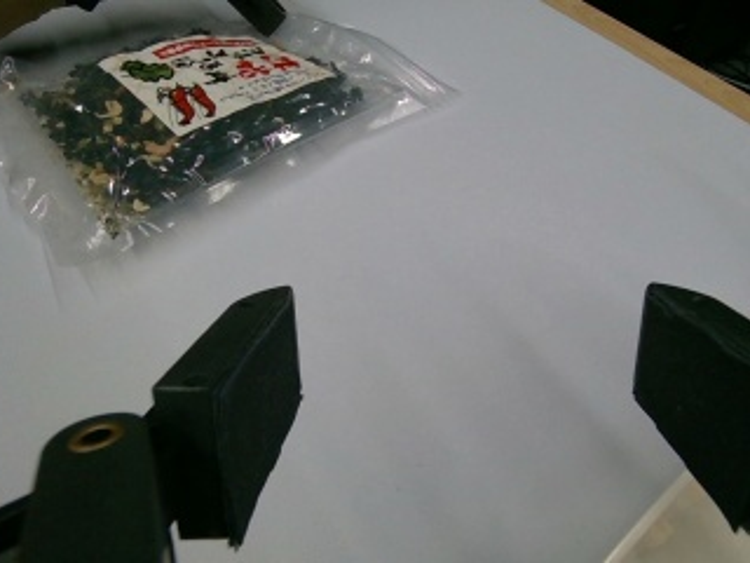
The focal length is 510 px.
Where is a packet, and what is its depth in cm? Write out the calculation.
Location: (125, 118)
Edge pixels: (4, 160), (451, 93)
Size in the image = sqrt((451 - 4)**2 + (160 - 93)**2) = 452 px
Real size ~ 28.9 cm
Distance = focal length * real size / size in the image = 510 * 28.9 / 452 = 32.6 cm
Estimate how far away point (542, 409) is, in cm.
23.0
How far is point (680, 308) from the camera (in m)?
0.085
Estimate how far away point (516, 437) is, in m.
0.222
